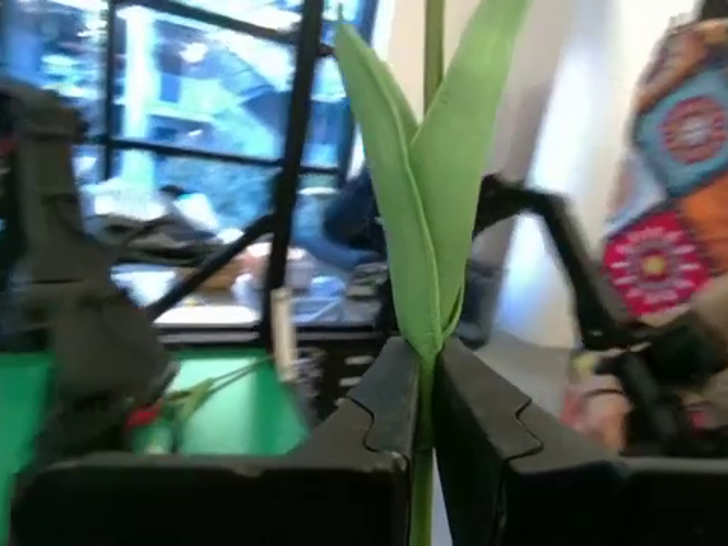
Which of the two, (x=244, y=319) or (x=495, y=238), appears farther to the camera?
(x=495, y=238)

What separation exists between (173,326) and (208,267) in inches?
5.53

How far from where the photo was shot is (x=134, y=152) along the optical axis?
321.6cm

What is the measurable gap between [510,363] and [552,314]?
0.534 m

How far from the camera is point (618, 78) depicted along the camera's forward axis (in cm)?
294.7

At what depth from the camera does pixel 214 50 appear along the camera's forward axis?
3233 millimetres

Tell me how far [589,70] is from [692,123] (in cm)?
166.7

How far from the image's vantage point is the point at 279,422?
25.78 inches

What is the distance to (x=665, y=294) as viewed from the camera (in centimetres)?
171.8

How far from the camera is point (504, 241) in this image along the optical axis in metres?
3.553

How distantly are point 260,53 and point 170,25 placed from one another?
1.858ft

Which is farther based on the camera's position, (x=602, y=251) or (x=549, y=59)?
(x=549, y=59)

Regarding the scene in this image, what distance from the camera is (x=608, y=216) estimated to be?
188.6cm

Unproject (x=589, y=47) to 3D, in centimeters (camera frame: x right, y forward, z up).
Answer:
(144.2, 309.6, 144.1)

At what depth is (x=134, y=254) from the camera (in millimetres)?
1082

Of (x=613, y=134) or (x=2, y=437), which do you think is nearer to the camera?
(x=2, y=437)

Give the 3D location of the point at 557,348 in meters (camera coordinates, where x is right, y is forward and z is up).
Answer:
(1.300, 3.250, -0.505)
